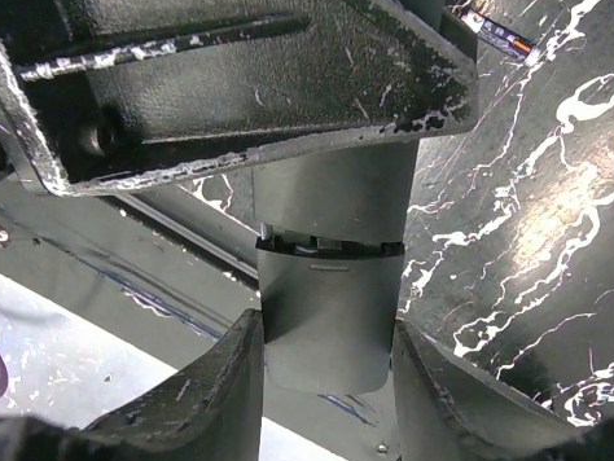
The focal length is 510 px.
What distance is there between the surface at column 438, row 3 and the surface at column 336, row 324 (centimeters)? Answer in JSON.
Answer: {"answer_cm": 8.4}
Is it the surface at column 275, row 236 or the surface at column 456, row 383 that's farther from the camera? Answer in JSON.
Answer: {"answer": "surface at column 275, row 236"}
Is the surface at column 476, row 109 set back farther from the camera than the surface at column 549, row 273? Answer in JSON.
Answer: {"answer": false}
